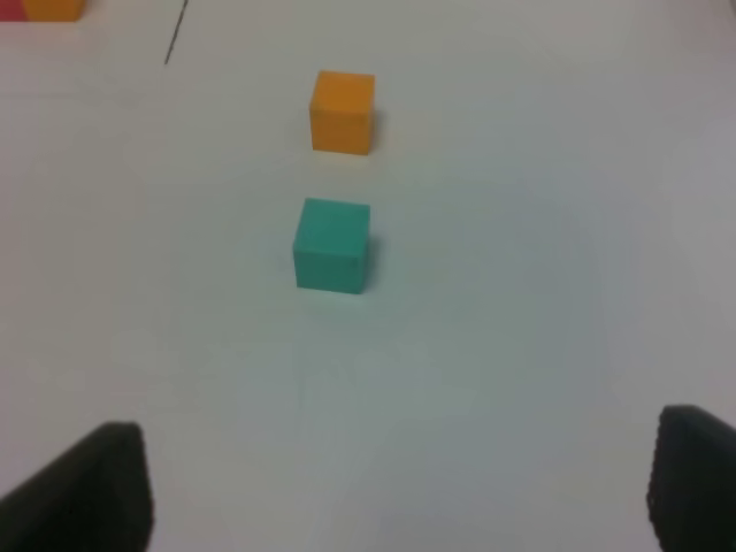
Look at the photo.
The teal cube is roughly 42 millimeters across.
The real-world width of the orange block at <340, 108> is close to 43 millimeters.
